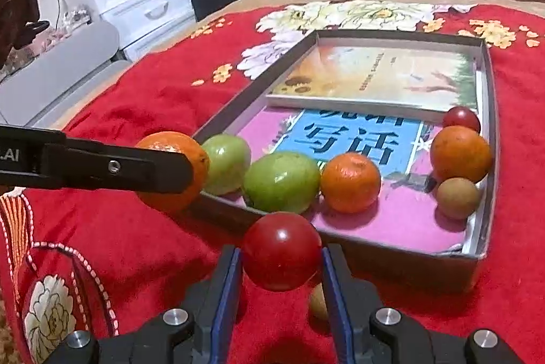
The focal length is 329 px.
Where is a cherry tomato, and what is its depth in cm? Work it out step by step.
Position in the image: (281, 250)
Edges: (274, 212), (288, 291)
Size in pixels = √((288 - 274)² + (291 - 212)²) = 80 px
True size ≈ 2.9 cm
Distance = focal length · true size / size in pixels = 329 · 2.9 / 80 = 11.9 cm
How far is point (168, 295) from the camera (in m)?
0.194
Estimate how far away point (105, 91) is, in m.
0.509
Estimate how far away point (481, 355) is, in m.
0.057
